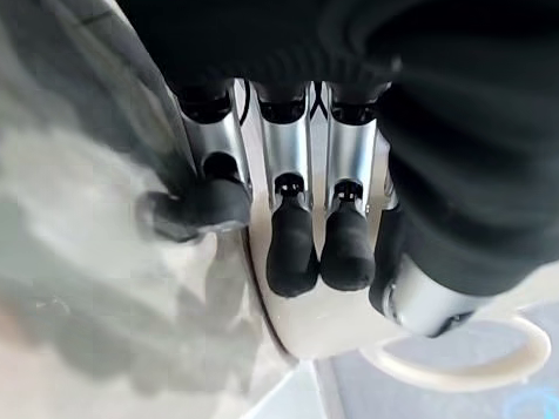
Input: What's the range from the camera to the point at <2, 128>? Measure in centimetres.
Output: 7.3 centimetres
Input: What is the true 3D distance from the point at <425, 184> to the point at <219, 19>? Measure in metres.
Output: 0.048 metres
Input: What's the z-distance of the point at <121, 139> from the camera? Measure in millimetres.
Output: 105 millimetres
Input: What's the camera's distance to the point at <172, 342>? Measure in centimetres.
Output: 10.4 centimetres
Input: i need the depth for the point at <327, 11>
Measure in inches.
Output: 2.4 inches
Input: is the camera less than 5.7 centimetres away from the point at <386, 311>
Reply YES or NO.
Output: NO
